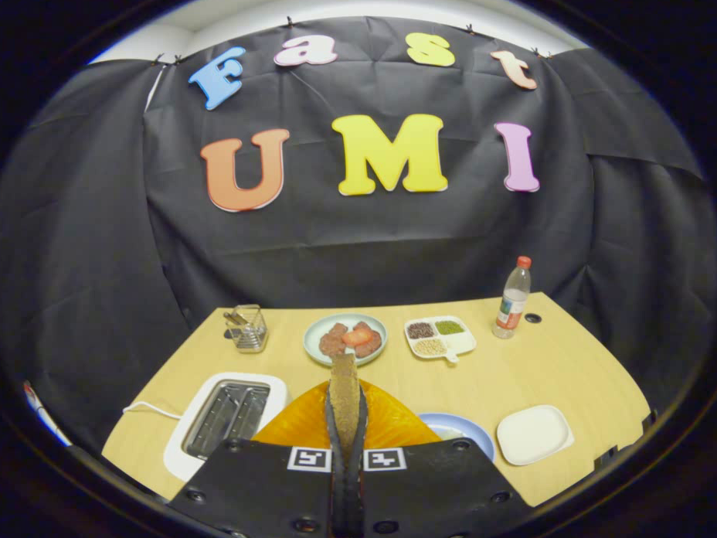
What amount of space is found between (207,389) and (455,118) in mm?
1014

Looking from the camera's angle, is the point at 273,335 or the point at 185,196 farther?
the point at 185,196

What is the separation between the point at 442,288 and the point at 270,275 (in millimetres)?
611

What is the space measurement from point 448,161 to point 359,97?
0.388 metres

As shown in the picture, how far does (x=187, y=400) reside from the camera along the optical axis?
34.4 cm

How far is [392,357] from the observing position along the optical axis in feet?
1.704

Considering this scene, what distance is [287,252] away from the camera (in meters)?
0.802

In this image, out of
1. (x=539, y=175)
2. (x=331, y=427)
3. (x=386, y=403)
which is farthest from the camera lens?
(x=539, y=175)

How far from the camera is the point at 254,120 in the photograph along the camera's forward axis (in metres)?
0.638

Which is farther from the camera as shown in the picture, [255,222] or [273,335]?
[255,222]

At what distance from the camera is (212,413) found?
20.3 cm

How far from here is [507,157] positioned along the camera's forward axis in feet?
2.225

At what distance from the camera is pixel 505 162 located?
0.687 metres

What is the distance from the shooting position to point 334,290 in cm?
85.2

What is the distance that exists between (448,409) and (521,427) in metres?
0.153

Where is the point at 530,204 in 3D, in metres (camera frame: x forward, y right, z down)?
(0.739, 0.646, -0.282)

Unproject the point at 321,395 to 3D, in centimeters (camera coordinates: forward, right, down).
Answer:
(11.6, -2.0, 7.7)

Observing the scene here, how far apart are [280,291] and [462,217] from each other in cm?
69.3

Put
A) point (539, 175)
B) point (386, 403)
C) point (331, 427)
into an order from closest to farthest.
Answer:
point (331, 427), point (386, 403), point (539, 175)

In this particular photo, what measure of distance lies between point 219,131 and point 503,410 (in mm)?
1174

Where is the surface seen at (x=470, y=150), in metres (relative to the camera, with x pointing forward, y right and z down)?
(0.691, 0.383, -0.465)

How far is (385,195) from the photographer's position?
0.763m

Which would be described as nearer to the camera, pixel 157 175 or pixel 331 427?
pixel 331 427
